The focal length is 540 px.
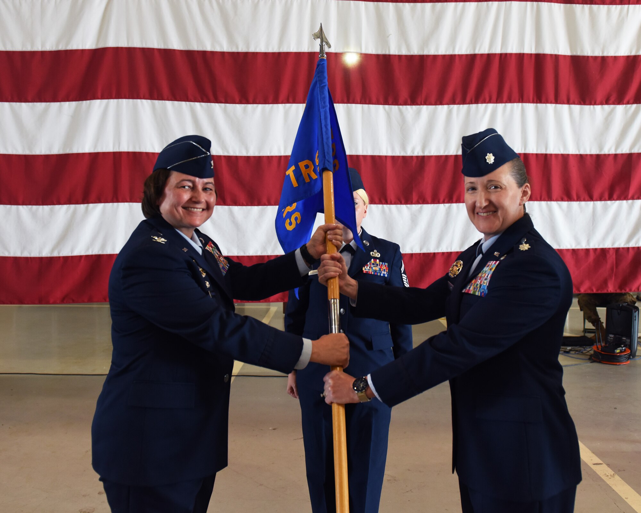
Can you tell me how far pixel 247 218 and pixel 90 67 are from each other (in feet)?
4.45

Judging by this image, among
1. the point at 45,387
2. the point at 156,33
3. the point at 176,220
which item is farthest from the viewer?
the point at 45,387

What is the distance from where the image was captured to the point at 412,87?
351 cm

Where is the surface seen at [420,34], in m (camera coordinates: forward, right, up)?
(3.48, 0.65, 1.43)

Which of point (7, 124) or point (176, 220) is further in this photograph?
point (7, 124)

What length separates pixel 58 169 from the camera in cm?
342

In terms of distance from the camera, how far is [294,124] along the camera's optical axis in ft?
11.5

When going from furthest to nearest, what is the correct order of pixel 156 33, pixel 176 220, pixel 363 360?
pixel 156 33 → pixel 363 360 → pixel 176 220

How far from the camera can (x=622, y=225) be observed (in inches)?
142

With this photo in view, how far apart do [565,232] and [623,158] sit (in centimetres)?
62

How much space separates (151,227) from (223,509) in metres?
1.52

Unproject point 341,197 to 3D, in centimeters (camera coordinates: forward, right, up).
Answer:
(209, 8, 23)

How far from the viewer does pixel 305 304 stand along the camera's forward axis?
7.63 feet

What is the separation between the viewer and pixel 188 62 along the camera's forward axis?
3.42m

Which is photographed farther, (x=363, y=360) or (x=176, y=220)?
(x=363, y=360)

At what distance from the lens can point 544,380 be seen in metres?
1.42

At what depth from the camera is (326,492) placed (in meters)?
2.10

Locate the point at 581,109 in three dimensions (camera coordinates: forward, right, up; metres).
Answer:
(3.54, 1.71, 0.97)

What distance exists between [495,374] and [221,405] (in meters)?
0.81

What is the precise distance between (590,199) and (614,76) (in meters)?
0.82

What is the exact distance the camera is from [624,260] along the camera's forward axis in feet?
11.8

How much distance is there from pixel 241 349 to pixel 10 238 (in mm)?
2605
